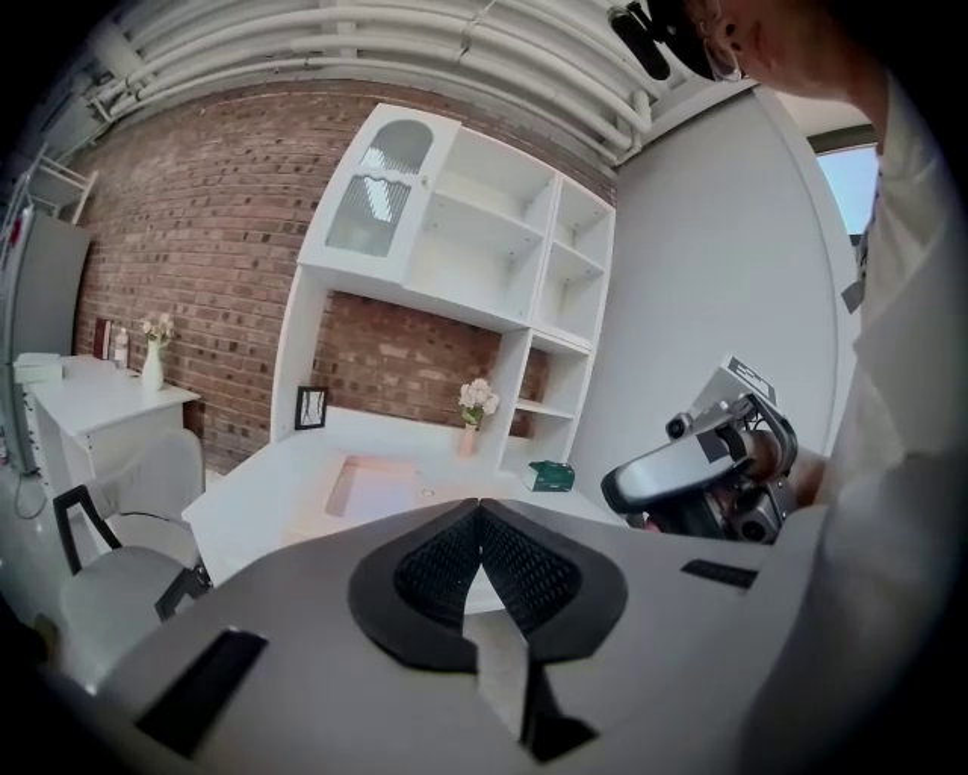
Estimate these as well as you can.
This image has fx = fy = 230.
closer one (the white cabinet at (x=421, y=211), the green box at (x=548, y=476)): The white cabinet.
